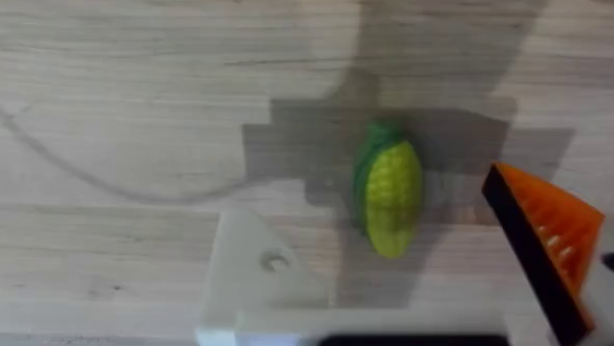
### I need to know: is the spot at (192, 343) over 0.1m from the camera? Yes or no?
yes

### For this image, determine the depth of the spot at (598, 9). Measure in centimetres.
Its depth is about 17.1cm.

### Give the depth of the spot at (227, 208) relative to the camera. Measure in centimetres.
Somewhere near 22.5cm.

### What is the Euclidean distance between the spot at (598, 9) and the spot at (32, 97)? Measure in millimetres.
The distance is about 277mm.

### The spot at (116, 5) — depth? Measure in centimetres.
It's about 17.5cm away.

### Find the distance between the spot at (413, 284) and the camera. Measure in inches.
The depth is 9.9in.

